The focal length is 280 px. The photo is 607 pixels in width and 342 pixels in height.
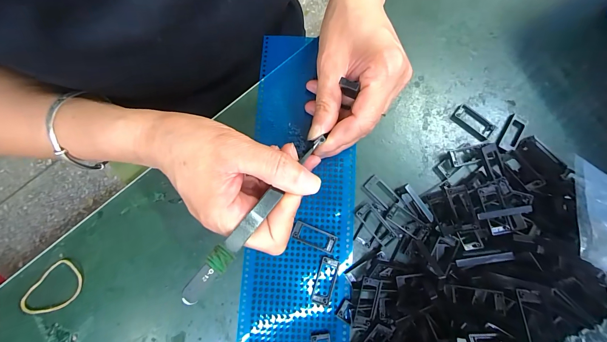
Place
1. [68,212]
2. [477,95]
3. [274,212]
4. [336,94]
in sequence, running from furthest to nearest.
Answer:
[68,212] > [477,95] > [336,94] > [274,212]

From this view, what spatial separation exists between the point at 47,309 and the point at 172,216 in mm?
115

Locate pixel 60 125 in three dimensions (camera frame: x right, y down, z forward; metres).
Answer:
(-0.179, -0.033, 0.206)

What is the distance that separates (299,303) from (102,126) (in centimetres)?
19.7

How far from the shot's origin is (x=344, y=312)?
222 mm

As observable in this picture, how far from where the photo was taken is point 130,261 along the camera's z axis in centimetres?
22.5

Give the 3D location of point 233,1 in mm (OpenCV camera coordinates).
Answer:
(-52, -127, 210)

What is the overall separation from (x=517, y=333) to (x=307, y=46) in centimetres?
26.2

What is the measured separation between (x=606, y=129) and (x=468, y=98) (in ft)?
0.420

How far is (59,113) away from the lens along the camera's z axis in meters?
0.207

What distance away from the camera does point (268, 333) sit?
8.68 inches

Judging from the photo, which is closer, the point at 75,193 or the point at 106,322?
the point at 106,322

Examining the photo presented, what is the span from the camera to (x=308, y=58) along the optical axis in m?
0.255

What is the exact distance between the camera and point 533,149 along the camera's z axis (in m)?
0.244

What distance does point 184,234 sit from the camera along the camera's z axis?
0.232 metres

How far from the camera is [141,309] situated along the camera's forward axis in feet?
0.721

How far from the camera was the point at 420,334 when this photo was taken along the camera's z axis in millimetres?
205

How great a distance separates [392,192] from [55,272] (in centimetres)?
27.9

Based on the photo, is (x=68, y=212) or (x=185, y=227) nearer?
(x=185, y=227)

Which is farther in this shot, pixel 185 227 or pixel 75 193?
pixel 75 193

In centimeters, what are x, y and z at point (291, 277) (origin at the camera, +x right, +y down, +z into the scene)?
(-1.0, 8.7, 22.9)

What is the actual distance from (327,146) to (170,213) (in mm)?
143

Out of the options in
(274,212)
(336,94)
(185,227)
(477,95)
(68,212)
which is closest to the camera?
(274,212)
